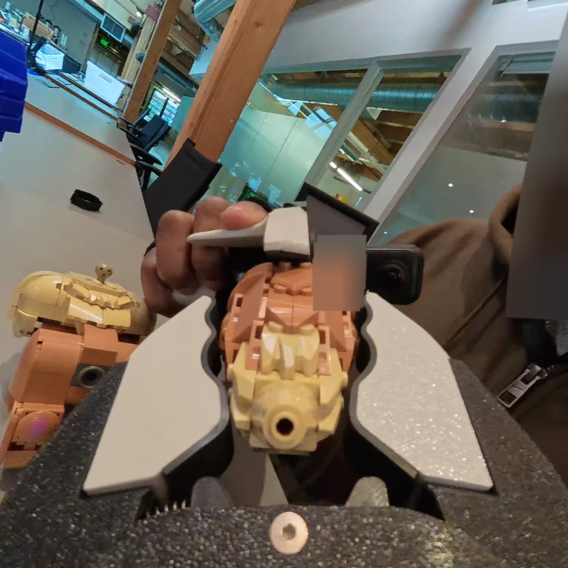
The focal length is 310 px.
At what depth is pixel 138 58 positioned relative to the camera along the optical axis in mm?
5251

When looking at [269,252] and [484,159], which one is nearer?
[269,252]

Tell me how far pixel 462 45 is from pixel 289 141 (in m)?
2.04

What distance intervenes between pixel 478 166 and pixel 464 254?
2019mm

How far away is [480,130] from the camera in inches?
81.83

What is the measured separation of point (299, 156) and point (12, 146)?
3.25 meters

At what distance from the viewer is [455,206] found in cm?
198.7

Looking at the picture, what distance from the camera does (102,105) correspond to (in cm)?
437.4

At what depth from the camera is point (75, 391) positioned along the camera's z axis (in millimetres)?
165

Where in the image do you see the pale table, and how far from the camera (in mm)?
(39, 205), 457 mm

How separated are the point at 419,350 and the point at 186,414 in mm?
67

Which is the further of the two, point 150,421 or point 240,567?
point 150,421

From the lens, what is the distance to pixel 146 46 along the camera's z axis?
5053 mm

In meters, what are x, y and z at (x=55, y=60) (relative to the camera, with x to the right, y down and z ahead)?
(-2.953, -2.839, 4.519)

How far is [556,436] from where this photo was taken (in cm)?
19.3

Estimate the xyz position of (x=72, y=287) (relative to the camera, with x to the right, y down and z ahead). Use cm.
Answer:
(-12.8, 0.4, 19.4)

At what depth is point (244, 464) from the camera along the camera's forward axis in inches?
9.37

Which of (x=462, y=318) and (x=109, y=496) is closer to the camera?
(x=109, y=496)
